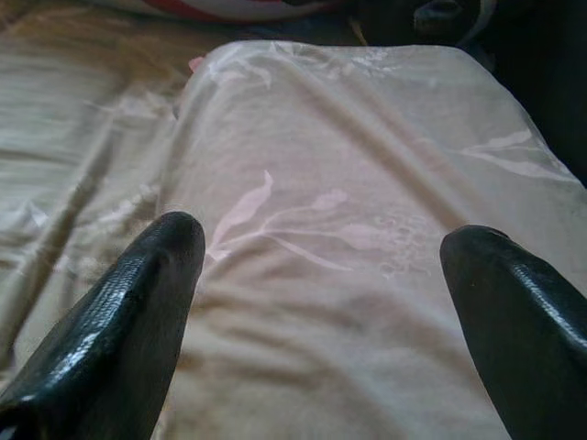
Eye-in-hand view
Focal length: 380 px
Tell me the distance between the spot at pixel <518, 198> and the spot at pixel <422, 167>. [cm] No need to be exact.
Approximately 8 cm
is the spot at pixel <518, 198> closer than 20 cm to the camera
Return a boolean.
False
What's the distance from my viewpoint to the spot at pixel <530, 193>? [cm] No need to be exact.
Approximately 31 cm
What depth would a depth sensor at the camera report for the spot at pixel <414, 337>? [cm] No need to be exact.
Approximately 21 cm
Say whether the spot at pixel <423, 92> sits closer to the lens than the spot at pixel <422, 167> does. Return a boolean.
False
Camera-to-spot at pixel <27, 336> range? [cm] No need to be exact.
Approximately 27 cm
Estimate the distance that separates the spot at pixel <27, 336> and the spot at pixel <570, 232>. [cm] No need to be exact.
Approximately 42 cm
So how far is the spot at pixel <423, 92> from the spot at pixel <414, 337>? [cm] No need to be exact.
Approximately 28 cm
